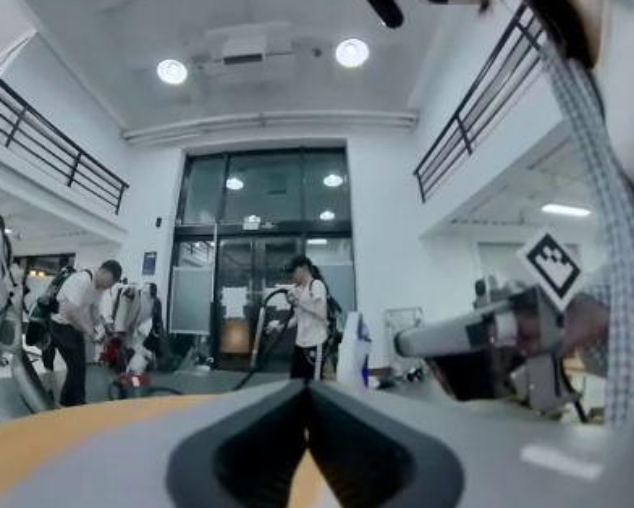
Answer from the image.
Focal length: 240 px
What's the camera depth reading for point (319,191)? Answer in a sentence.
From where the picture was taken, point (319,191) is about 14.1ft away.

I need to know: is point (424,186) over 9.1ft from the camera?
Yep

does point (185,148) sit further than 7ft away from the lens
Yep

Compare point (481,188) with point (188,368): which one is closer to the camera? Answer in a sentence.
Of point (481,188) and point (188,368), nearest the camera position is point (481,188).

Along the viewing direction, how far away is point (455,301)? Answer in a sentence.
From the viewpoint of this photo, point (455,301) is 12.1ft away.

